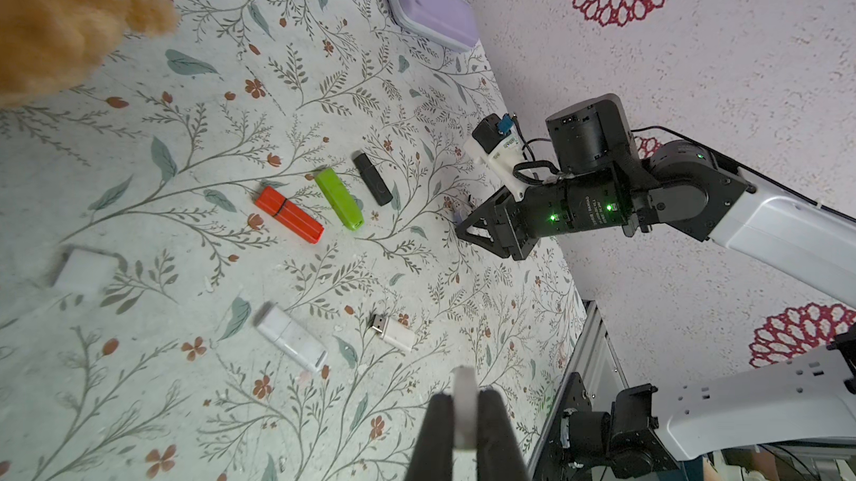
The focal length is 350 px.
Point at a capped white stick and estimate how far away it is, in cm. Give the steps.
Position in the image: (291, 340)
Edge pixels: (263, 315), (323, 363)
Span in the image = √((323 - 263)² + (363 - 315)²) = 77 px
True span ≈ 5.4 cm
Depth = focal length · true span / span in the image = 350 · 5.4 / 77 = 24.5 cm
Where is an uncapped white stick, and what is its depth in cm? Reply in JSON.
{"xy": [394, 332], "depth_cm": 32.1}
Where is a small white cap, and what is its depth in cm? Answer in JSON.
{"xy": [464, 408], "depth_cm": 8.4}
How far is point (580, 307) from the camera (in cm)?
70.2
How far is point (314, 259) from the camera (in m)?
0.290
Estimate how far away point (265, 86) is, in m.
0.299
